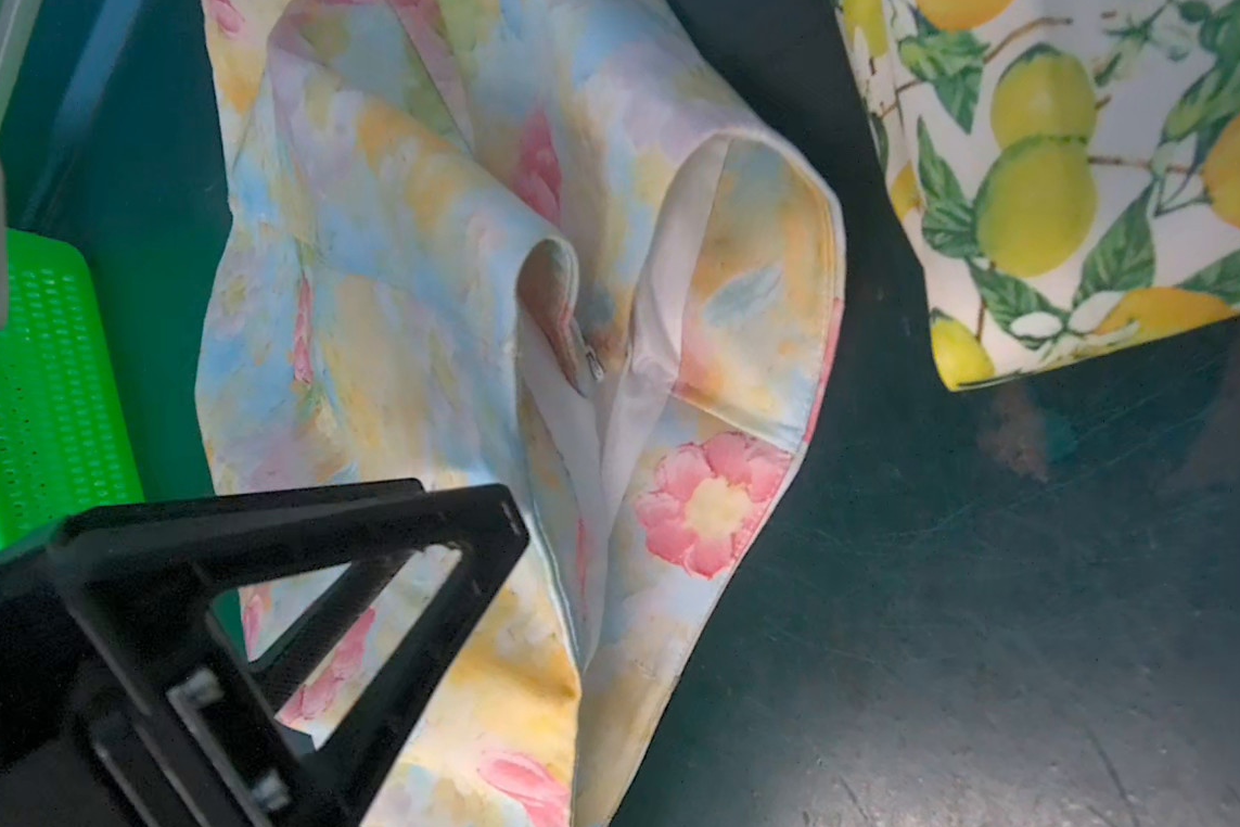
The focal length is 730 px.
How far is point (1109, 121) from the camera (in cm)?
13.1
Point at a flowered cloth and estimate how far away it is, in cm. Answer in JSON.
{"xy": [529, 279], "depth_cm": 18.5}
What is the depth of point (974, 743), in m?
0.198
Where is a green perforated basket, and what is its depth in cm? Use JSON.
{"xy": [24, 456], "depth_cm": 49.6}
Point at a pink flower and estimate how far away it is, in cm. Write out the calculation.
Position in the image: (711, 492)
Endpoints: (671, 562), (740, 432)
Span in the image = √((740 - 671)² + (562 - 432)²) = 147 px
Real span ≈ 4.7 cm
Depth = focal length × real span / span in the image = 730 × 4.7 / 147 = 23.3 cm
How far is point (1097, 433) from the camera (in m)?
0.170
